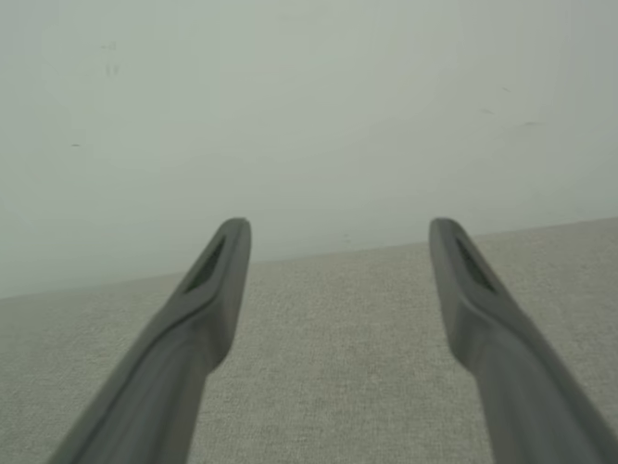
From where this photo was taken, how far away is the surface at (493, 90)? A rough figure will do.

22 inches.

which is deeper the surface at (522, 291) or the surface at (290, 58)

The surface at (290, 58).

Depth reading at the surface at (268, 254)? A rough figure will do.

28 inches.

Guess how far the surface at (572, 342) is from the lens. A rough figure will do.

12 inches.

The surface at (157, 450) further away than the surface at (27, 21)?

No.

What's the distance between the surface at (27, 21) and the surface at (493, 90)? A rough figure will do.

25 inches.

